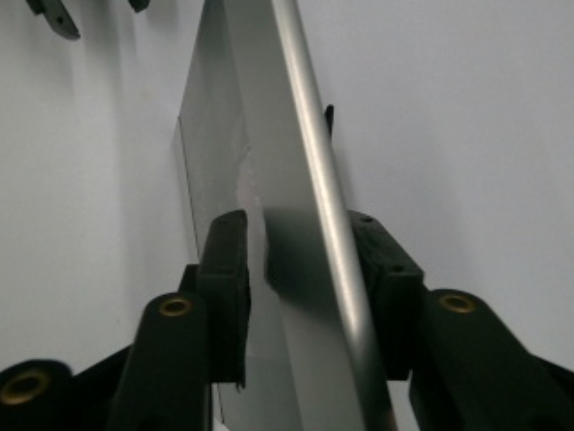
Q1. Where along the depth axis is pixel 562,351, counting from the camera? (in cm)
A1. 23.7

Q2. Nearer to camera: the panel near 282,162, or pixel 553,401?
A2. pixel 553,401

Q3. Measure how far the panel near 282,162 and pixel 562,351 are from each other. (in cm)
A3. 24.4

